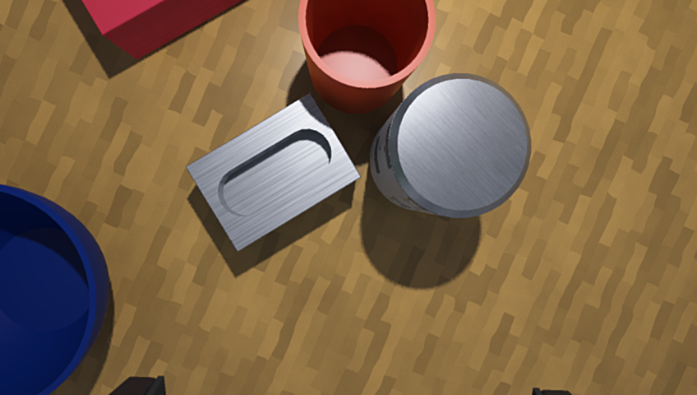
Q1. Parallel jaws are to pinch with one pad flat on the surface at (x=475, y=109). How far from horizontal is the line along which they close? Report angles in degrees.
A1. 90°

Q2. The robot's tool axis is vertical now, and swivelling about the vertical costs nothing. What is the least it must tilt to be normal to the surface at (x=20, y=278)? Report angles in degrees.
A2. 0°

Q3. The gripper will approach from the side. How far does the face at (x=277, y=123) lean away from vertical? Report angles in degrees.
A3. 90°

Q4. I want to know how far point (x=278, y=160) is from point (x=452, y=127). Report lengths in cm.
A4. 12 cm

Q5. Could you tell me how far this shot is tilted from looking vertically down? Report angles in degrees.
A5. 3°

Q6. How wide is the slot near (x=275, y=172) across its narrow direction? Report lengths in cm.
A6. 3 cm

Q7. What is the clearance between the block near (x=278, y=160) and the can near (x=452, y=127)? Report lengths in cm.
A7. 1 cm

